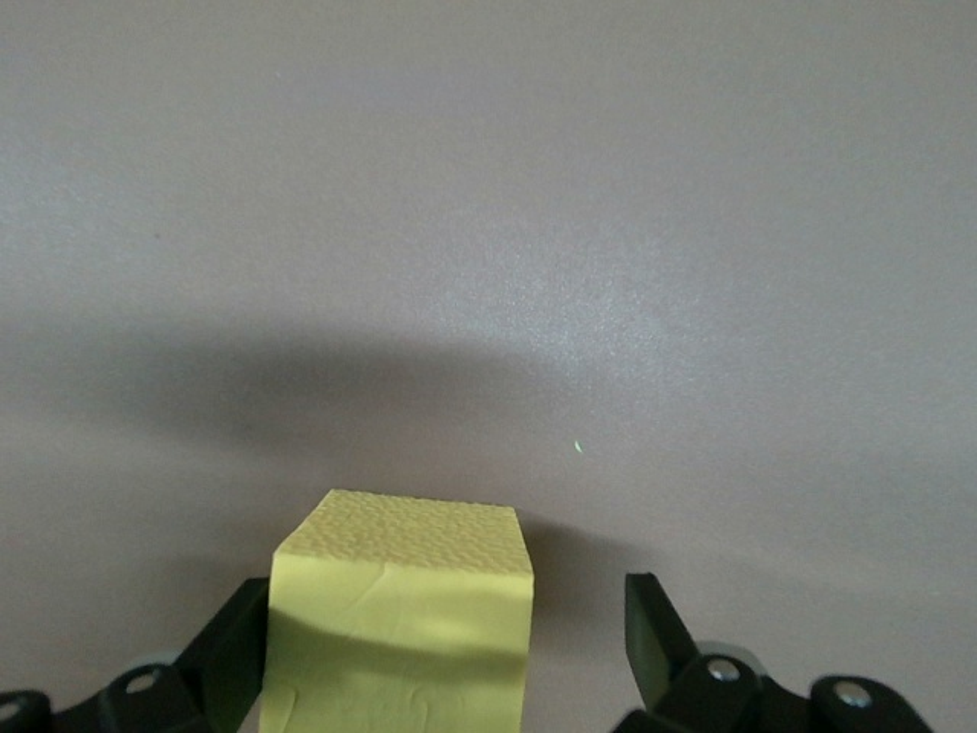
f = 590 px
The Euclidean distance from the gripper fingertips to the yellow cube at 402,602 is 4 cm.
